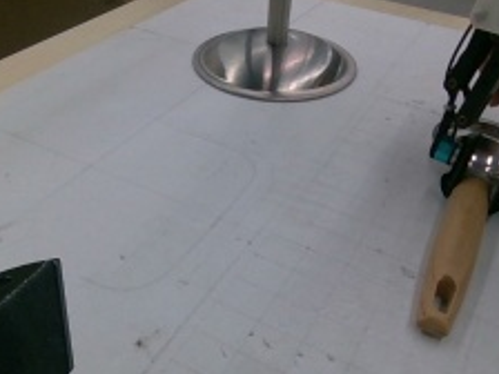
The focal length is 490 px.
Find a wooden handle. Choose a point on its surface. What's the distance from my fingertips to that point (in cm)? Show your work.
Where the fingertips would meet: pixel (293, 286), depth ≈ 11.4 cm
Wooden handle: pixel (453, 257), depth ≈ 25.3 cm
Ahead = object depth - fingertip depth = 25.3 - 11.4 = 13.9 cm
Right of the fingertips ≈ 9.6 cm
Down from the fingertips ≈ -0.6 cm
Total distance = √(ahead² + right² + down²) = √(13.9² + 9.6² + (-0.6)²) = 16.9 cm
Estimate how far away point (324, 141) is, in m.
0.36
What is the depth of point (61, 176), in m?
0.31
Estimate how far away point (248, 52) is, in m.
0.43
